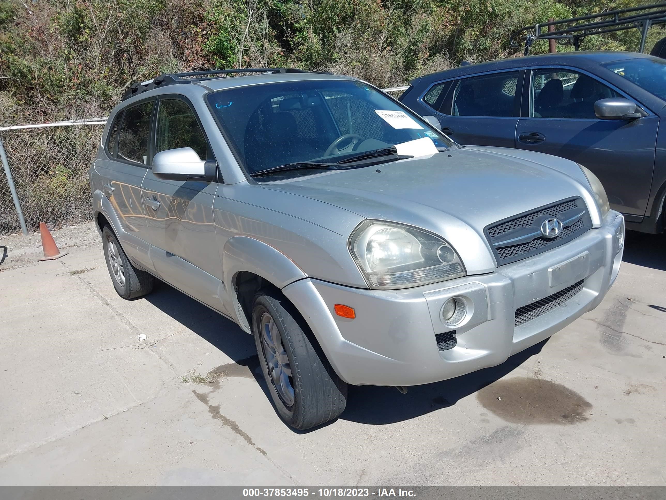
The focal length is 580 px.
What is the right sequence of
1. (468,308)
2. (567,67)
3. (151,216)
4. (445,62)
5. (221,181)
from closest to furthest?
1. (468,308)
2. (221,181)
3. (151,216)
4. (567,67)
5. (445,62)

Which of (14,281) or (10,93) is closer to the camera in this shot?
(14,281)

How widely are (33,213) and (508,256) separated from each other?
24.2 ft

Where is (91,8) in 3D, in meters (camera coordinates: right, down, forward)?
(-4.40, -4.39, 10.55)

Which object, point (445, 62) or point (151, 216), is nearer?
point (151, 216)

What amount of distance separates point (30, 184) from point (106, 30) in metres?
4.04

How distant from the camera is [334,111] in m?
3.83

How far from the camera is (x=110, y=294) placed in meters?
5.64

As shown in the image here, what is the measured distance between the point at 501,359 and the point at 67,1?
11.2 m

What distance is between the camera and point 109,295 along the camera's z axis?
18.5 ft

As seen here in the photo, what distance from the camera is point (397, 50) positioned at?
13852 millimetres

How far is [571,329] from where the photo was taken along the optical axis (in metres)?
4.01

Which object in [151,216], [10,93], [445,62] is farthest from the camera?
[445,62]

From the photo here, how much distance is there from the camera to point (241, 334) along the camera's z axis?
447 centimetres

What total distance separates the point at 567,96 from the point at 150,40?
8930 mm

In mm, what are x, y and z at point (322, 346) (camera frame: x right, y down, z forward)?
(-49, 453, 2711)

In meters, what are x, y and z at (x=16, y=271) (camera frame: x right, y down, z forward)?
(-3.60, 0.24, 6.61)

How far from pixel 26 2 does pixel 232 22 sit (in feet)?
13.5

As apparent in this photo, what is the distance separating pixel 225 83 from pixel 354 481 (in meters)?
2.58

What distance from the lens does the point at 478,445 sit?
114 inches

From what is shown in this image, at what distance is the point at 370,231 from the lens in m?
2.56

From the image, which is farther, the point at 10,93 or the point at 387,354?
the point at 10,93

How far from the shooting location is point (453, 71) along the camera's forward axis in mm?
6352
